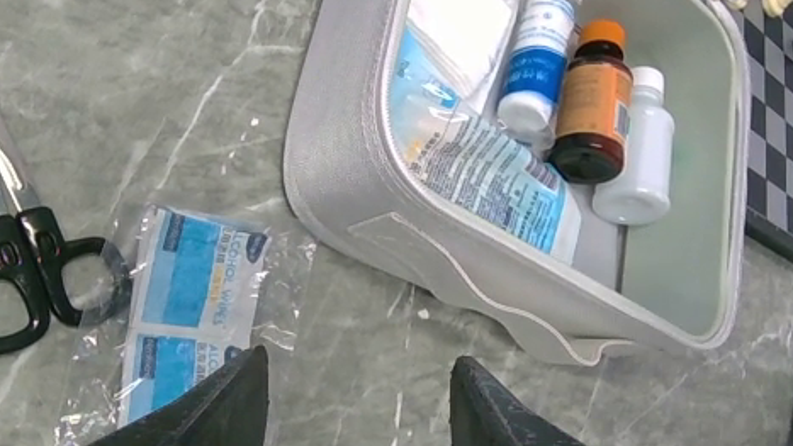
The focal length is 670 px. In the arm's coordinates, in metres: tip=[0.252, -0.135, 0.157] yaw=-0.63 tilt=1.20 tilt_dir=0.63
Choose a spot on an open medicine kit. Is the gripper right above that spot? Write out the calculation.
Open medicine kit: at (352, 165)
Spot straight below the gripper: (149, 390)
Offset right in the image ≈ 0.051 m
Offset up in the image ≈ 0.087 m
Image right, in the arm's axes = (cos(yaw), sin(yaw)) = (cos(-0.63), sin(-0.63)) = (0.808, -0.589)
Image up, in the arm's axes = (-sin(yaw), cos(yaw)) = (0.589, 0.808)
Move = offset right * image right + offset up * image up = 0.051 * (0.808, -0.589) + 0.087 * (0.589, 0.808) = (0.092, 0.040) m
New position = tip + move = (0.252, -0.135) + (0.092, 0.040) = (0.344, -0.095) m
Length of the move = sqrt(0.092^2 + 0.040^2) = 0.100 m
Lined up (within 0.02 m)? 0.100 >= 0.02, so no
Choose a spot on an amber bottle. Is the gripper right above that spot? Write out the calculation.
Amber bottle: at (591, 97)
Spot straight below the gripper: (149, 390)
Offset right in the image ≈ 0.223 m
Offset up in the image ≈ 0.176 m
Image right, in the arm's axes = (cos(yaw), sin(yaw)) = (cos(-0.63), sin(-0.63)) = (0.808, -0.589)
Image up, in the arm's axes = (-sin(yaw), cos(yaw)) = (0.589, 0.808)
Move = offset right * image right + offset up * image up = 0.223 * (0.808, -0.589) + 0.176 * (0.589, 0.808) = (0.284, 0.011) m
New position = tip + move = (0.252, -0.135) + (0.284, 0.011) = (0.536, -0.124) m
Length of the move = sqrt(0.284^2 + 0.011^2) = 0.284 m
Lined up (within 0.02 m)? 0.284 >= 0.02, so no
